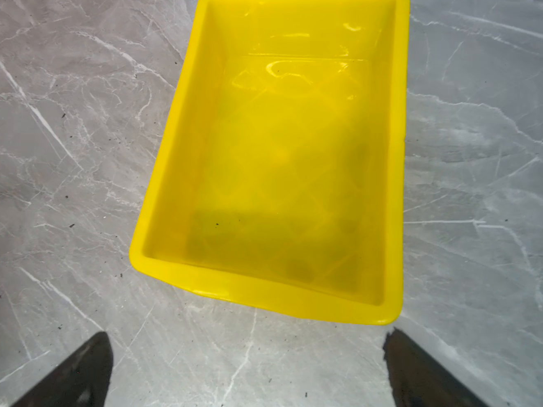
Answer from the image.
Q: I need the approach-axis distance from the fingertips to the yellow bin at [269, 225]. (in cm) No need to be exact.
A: 15 centimeters
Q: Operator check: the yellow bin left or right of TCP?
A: right
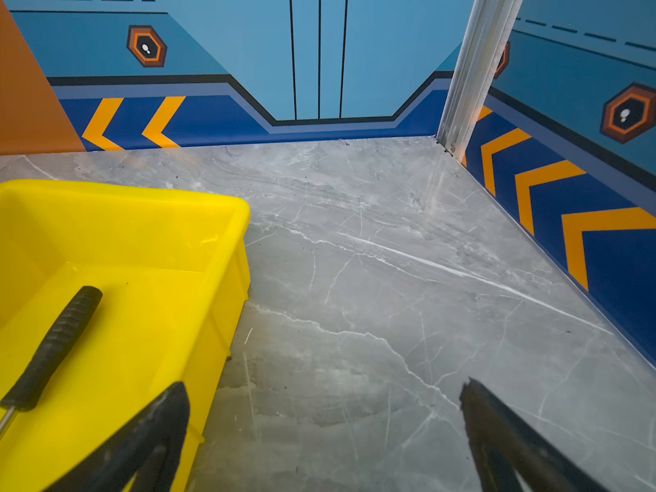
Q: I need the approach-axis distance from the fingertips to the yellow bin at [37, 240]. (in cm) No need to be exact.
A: 12 centimeters
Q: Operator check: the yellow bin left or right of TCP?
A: left
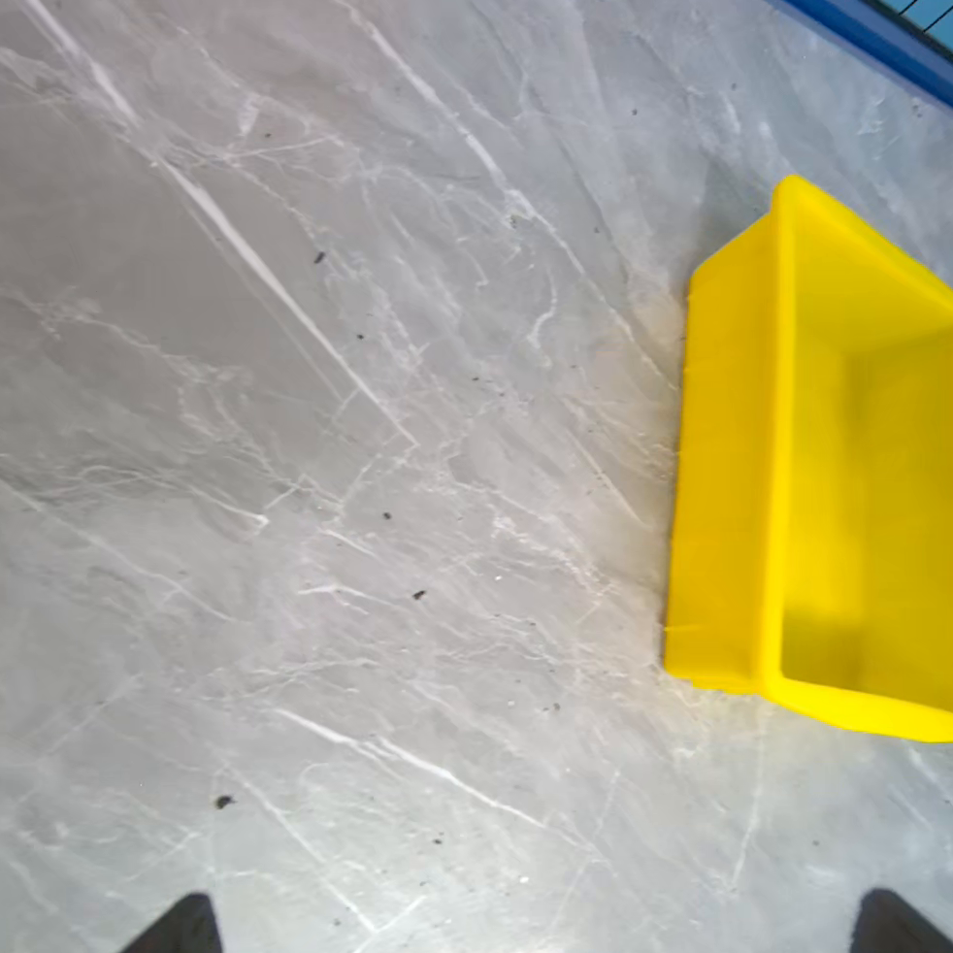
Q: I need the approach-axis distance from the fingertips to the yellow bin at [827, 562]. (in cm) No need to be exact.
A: 29 centimeters
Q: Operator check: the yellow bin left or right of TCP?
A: right
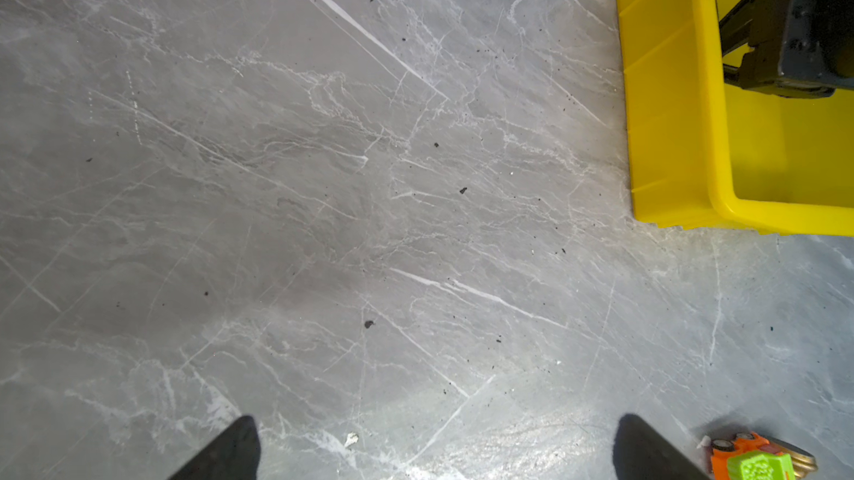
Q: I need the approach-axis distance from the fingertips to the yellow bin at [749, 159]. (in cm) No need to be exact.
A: 23 centimeters
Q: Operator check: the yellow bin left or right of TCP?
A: right
